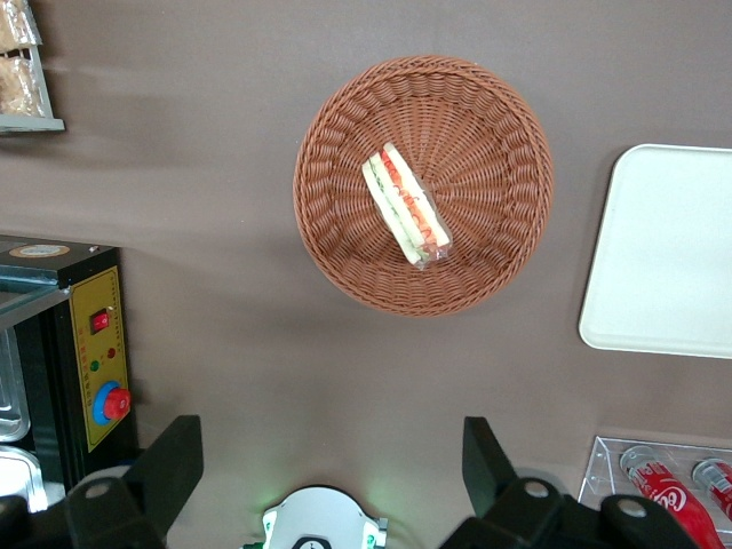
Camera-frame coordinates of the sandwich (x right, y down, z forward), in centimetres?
(3.8, -7.8, 47.1)
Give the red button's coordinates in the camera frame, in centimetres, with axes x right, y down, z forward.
(-34.0, 16.7, 59.5)
